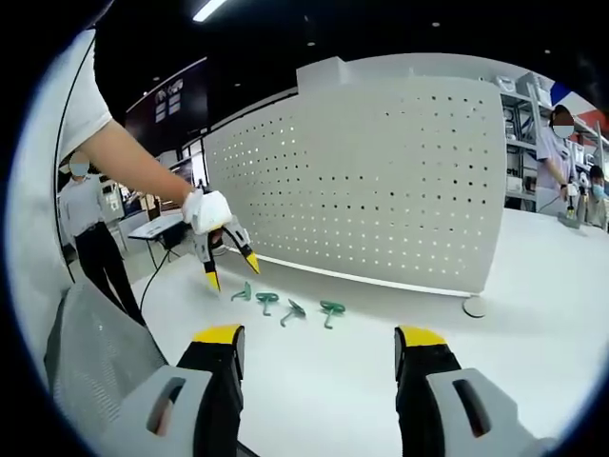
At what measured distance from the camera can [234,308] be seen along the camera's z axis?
347 millimetres

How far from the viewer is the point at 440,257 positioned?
11.65 inches

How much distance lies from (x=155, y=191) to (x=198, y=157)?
4.973 m

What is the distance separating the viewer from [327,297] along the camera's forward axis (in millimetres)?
362

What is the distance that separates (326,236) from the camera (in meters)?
0.401

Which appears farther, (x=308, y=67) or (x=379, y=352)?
(x=308, y=67)

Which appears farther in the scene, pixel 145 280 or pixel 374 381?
pixel 145 280

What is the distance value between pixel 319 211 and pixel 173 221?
66.7cm

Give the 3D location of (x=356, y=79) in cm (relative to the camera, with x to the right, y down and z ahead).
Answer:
(57.6, -218.0, 217.8)

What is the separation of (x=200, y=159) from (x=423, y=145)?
5.162m

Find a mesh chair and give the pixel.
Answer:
[101,352]

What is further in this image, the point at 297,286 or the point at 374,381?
the point at 297,286

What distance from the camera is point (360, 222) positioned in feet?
1.156

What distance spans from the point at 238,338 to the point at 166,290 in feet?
1.582

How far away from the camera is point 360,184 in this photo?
32.6 cm

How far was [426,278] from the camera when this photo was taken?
321mm

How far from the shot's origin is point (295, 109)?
1.080ft

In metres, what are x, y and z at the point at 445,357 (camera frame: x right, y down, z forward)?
(0.059, 0.056, 0.064)
